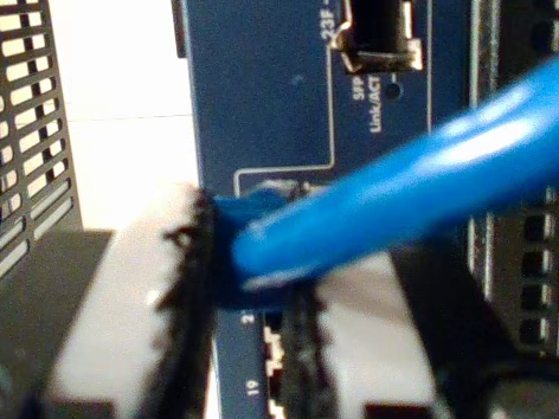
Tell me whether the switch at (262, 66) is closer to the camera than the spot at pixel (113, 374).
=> no
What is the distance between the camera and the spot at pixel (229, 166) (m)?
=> 0.123
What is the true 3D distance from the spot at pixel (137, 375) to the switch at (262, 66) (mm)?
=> 65
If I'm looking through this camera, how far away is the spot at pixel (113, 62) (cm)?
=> 83.5
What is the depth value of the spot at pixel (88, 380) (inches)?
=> 2.6
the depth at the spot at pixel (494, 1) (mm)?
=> 105
